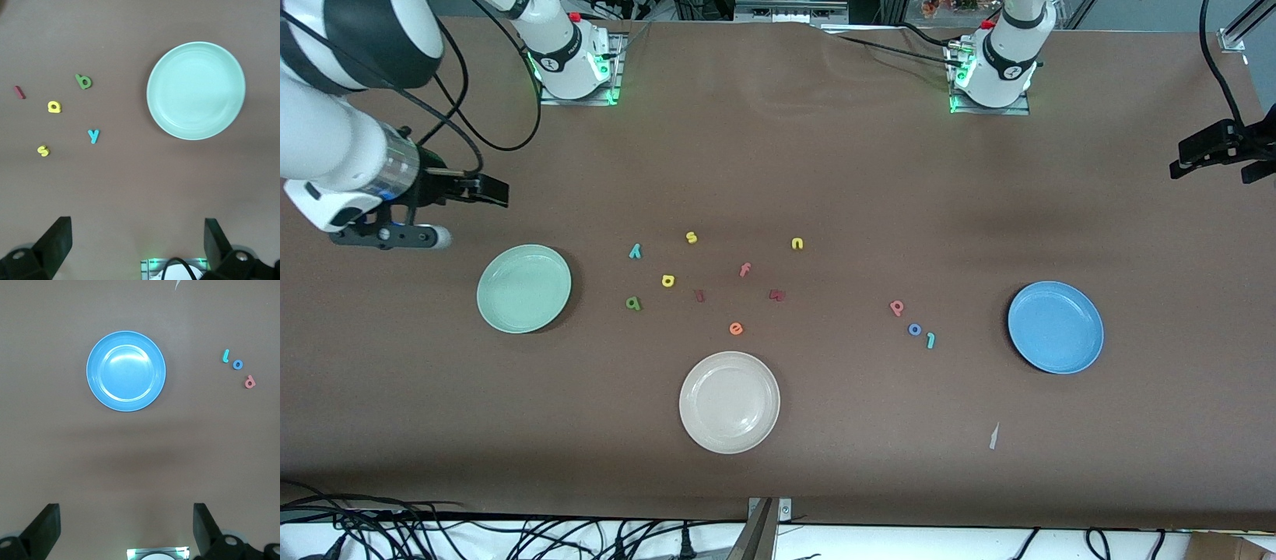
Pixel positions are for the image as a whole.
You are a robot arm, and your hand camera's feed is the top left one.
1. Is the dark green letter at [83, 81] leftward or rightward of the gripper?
left
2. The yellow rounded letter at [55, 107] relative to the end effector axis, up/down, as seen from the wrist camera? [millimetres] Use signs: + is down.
-95
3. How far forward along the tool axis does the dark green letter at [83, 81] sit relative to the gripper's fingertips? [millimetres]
325
